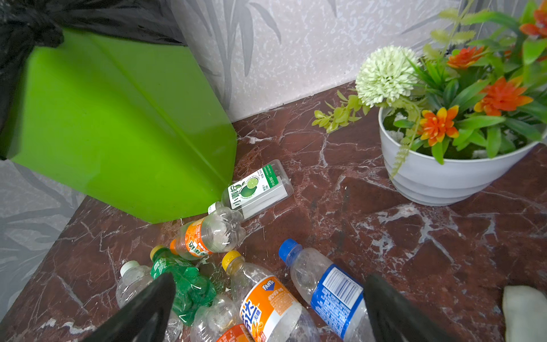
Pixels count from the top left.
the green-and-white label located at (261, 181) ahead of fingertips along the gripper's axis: 24 cm
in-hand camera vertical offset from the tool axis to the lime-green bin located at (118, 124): 3 cm up
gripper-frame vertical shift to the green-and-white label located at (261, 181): 8 cm down
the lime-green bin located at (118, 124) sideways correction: 18 cm left
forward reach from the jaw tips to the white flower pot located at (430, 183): 11 cm
